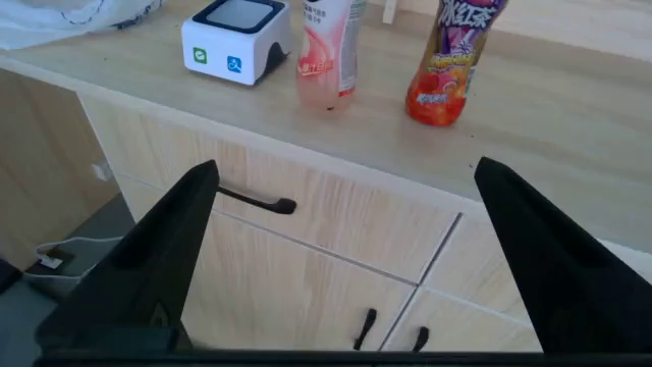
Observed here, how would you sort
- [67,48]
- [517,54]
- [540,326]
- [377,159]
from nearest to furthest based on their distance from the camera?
1. [540,326]
2. [377,159]
3. [67,48]
4. [517,54]

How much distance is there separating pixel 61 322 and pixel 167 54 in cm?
45.8

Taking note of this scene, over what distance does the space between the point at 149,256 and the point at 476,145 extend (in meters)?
0.353

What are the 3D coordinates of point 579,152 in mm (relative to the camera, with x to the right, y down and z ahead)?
(283, -34, 368)

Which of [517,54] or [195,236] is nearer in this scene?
[195,236]

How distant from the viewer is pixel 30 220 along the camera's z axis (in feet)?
3.780

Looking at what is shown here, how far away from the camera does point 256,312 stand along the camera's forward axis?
2.161 ft

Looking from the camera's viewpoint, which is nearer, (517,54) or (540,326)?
(540,326)

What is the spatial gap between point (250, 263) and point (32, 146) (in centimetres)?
102.5

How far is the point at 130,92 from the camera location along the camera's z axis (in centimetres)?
37.2

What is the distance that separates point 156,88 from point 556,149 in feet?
1.504

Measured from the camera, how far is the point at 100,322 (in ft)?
0.200

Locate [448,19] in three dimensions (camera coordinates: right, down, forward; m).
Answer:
(0.113, -0.148, 0.302)

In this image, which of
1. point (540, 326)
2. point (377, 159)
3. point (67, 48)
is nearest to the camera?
point (540, 326)

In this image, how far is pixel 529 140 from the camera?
37.5 cm

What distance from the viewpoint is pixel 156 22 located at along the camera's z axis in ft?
1.688

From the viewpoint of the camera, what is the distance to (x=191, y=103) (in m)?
0.365

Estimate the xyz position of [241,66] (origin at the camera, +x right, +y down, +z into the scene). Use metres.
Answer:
(-0.094, -0.132, 0.377)

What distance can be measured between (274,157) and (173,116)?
122 mm

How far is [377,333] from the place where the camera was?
1.720 ft

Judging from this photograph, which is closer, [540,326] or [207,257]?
[540,326]

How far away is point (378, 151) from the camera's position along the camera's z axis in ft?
1.099

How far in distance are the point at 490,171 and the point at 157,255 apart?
0.105 m
